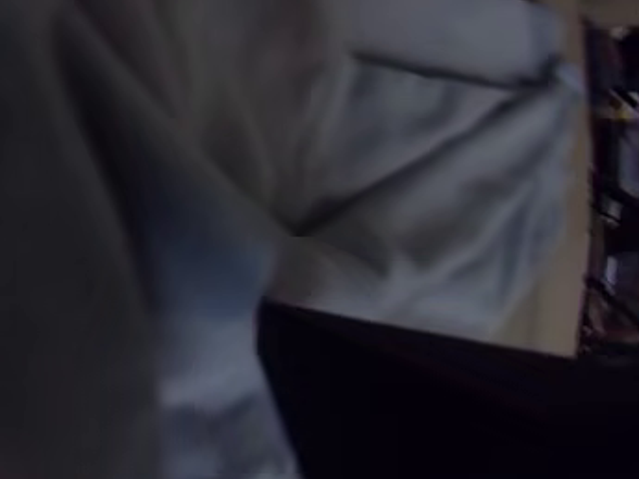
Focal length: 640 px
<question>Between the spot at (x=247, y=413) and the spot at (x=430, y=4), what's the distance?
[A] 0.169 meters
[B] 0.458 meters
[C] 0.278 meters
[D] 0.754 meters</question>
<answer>A</answer>
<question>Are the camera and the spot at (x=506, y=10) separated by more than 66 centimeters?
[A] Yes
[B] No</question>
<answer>B</answer>
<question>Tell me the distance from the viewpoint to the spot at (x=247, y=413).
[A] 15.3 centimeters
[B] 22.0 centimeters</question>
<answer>A</answer>
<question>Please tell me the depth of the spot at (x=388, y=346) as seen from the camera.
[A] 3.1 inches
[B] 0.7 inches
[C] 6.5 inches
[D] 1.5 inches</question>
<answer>A</answer>
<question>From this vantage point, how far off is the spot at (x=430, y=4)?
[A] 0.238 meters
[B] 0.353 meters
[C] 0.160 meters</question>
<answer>A</answer>
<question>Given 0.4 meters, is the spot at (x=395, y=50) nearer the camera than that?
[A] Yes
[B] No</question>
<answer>A</answer>
